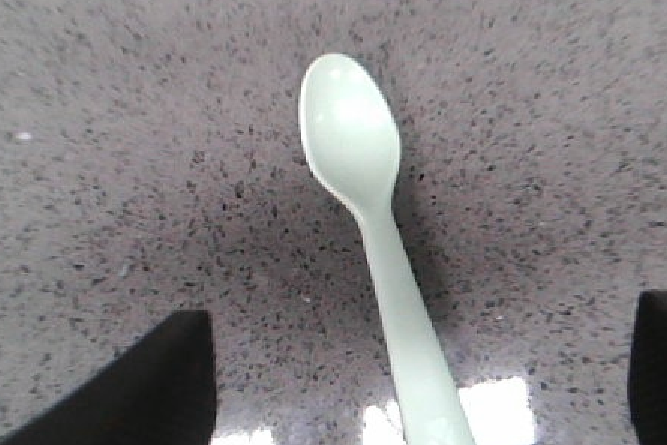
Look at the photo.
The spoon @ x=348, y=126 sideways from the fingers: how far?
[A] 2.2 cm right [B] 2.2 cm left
[B] 2.2 cm left

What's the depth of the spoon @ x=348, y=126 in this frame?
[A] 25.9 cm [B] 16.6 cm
[A] 25.9 cm

